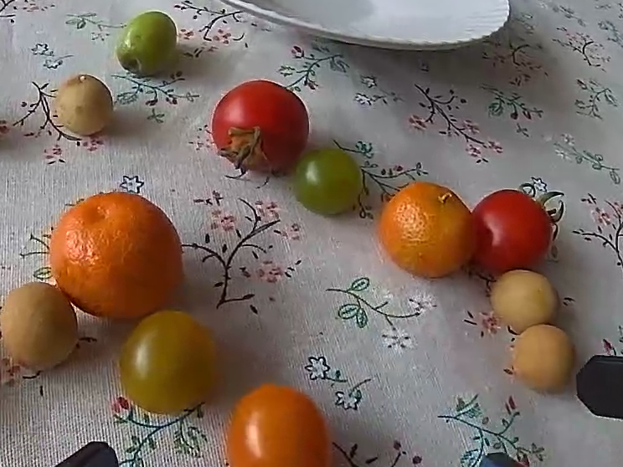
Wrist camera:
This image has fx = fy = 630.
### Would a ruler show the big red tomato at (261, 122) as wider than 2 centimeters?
Yes

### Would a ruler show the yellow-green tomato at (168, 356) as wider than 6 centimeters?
No

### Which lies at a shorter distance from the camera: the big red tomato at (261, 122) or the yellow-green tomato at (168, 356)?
yellow-green tomato

